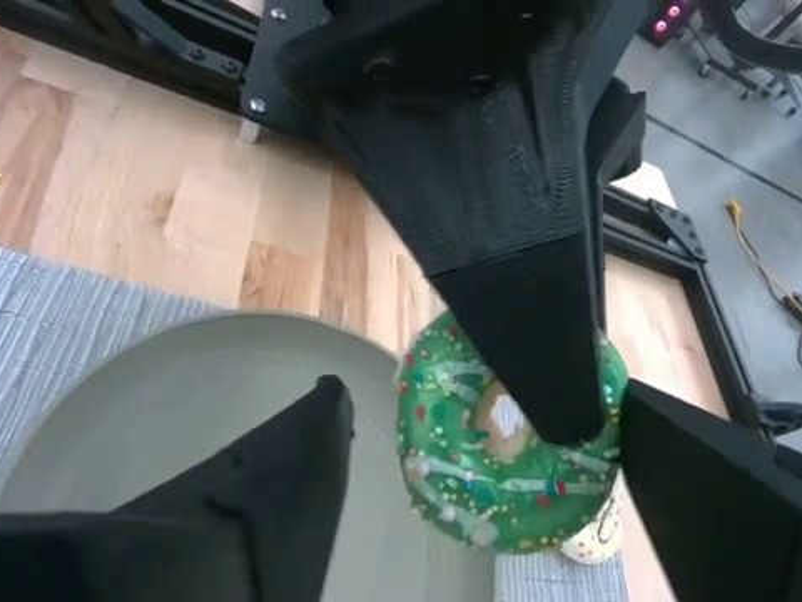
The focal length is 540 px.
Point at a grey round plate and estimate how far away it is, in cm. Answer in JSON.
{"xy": [201, 382], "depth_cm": 23.9}
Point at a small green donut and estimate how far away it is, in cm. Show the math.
Location: (505, 490)
Endpoints: (397, 419), (616, 457)
Size in the image = √((616 - 397)² + (457 - 419)²) = 222 px
Real size ≈ 4.1 cm
Distance = focal length · real size / size in the image = 540 · 4.1 / 222 = 10.0 cm
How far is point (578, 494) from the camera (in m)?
0.10
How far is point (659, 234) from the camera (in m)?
0.53
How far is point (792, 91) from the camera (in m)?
4.80
